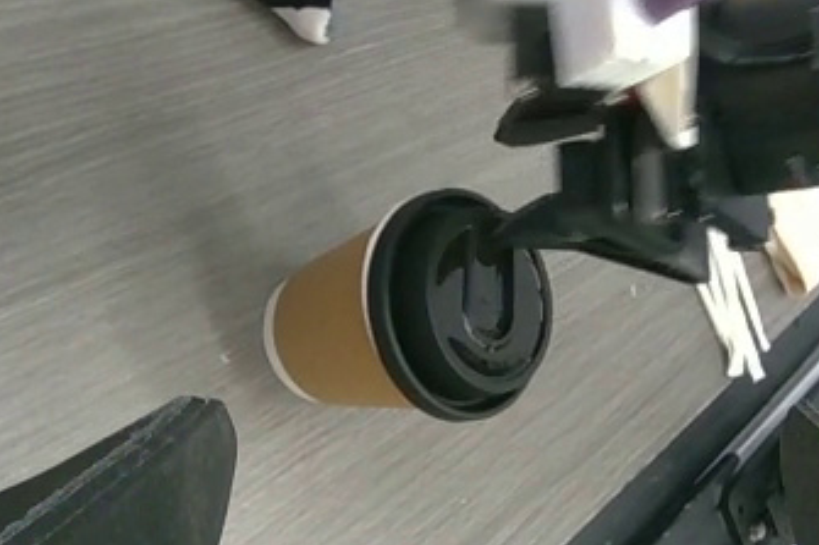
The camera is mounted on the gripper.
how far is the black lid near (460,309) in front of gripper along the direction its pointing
13.8 centimeters from the fingertips.
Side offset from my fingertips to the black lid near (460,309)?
Looks like 1.9 centimeters to the left.
